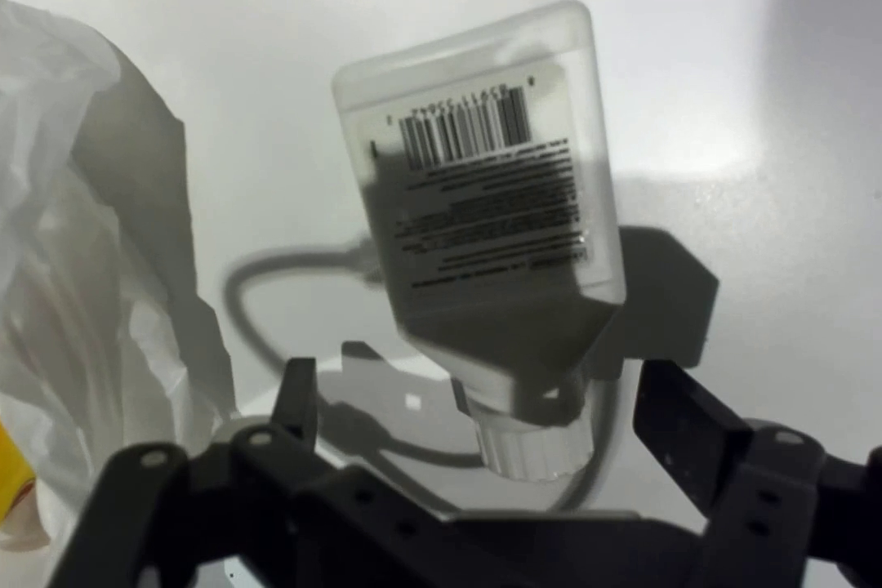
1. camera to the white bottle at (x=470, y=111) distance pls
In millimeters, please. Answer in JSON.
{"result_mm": 127}
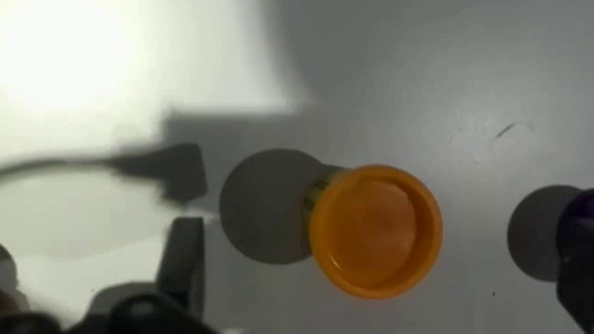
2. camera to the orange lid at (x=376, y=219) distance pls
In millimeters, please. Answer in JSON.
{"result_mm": 249}
